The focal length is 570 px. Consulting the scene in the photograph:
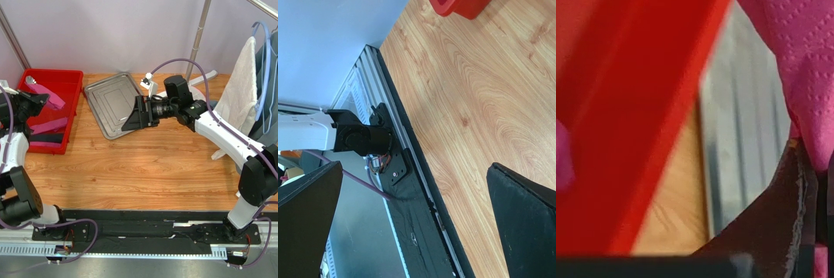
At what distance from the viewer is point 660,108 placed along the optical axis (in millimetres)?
323

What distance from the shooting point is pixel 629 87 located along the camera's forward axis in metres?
0.351

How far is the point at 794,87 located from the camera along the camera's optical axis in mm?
115

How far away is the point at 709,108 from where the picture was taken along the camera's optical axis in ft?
1.400

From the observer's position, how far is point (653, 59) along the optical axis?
1.159 feet

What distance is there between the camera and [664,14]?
37.1 centimetres

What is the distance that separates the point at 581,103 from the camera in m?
0.365

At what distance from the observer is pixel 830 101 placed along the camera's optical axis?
11.4cm

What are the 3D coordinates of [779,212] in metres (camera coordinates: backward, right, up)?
(-0.094, 0.014, -0.012)

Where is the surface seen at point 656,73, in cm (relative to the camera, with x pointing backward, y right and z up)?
(-34.4, -2.1, 3.9)

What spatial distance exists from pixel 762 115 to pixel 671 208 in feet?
0.366

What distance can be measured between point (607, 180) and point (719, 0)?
0.406ft

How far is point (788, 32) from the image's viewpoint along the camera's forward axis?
4.34 inches

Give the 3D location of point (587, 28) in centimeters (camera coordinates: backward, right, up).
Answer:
(-37.5, -6.5, 7.0)

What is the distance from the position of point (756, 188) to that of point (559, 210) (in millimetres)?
171
